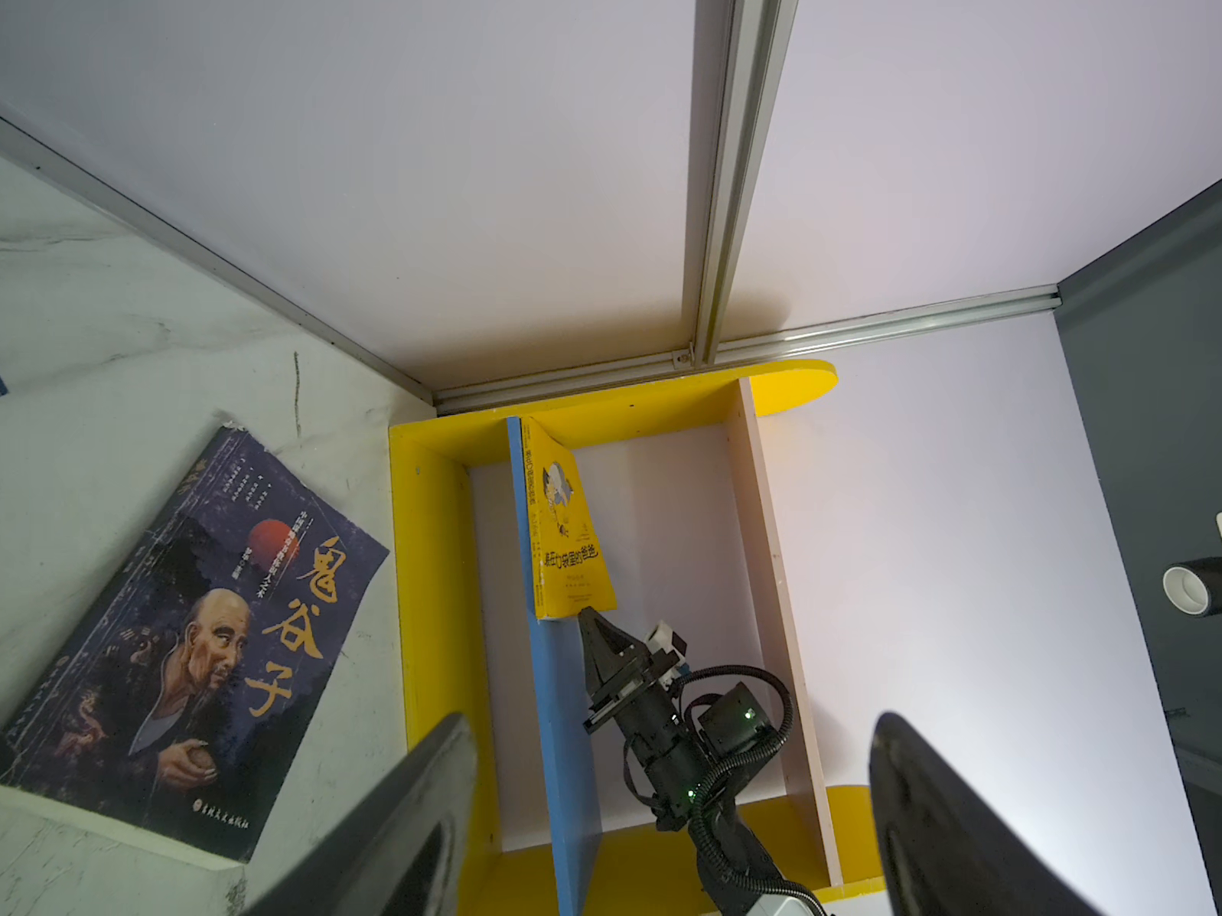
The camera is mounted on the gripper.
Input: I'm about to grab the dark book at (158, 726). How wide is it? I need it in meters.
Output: Roughly 0.149 meters.
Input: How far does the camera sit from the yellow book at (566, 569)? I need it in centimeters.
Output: Roughly 60.1 centimeters.
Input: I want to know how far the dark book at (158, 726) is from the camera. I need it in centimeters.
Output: Roughly 27.0 centimeters.
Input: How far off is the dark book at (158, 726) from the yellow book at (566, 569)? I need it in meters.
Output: Roughly 0.360 meters.
